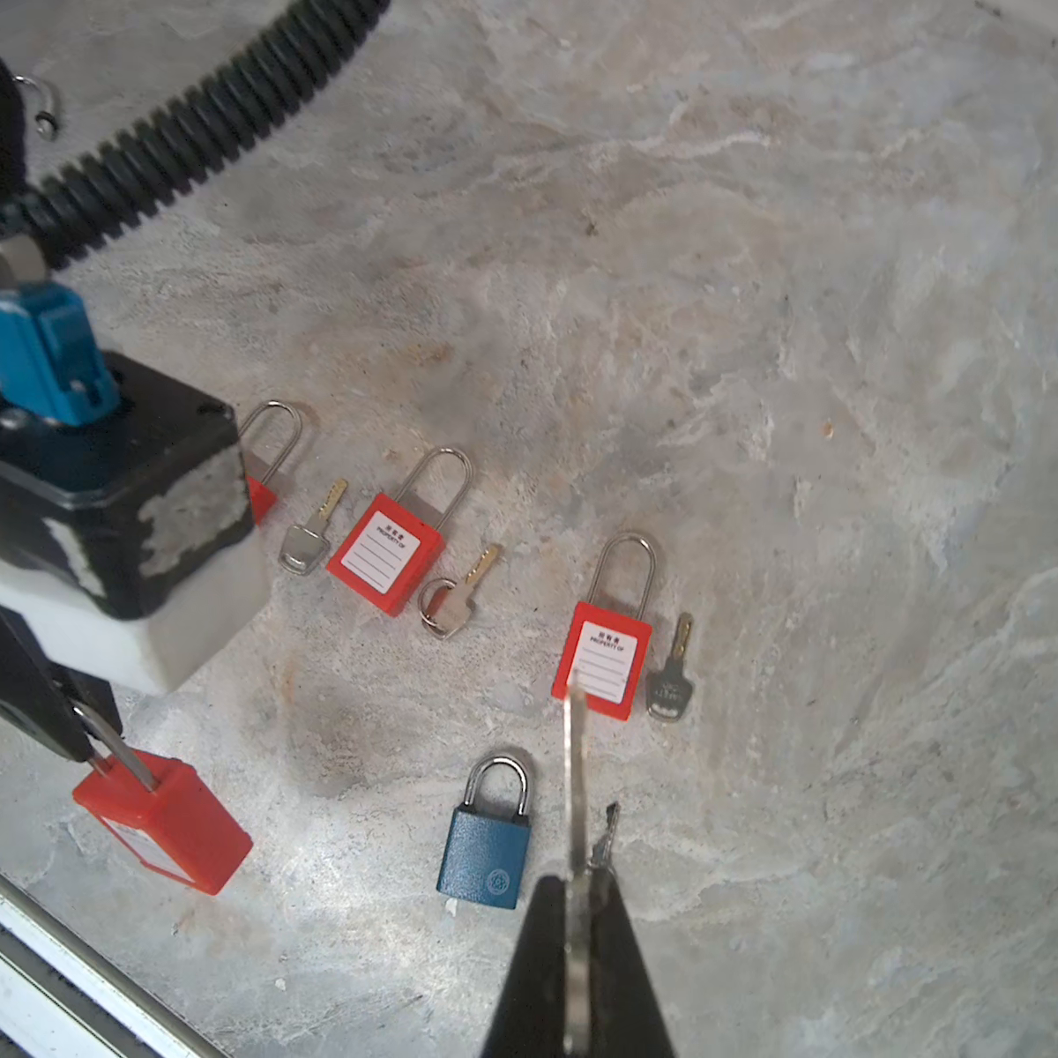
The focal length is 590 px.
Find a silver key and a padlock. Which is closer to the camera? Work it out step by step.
Silver key: pixel (446, 600), depth: about 30.7 cm
Padlock: pixel (488, 843), depth: about 27.6 cm
Compare the depths: 27.6 < 30.7
Closer to the camera: padlock
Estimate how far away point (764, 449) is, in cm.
33.3
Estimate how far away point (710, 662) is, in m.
0.309
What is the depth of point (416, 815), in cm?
29.1
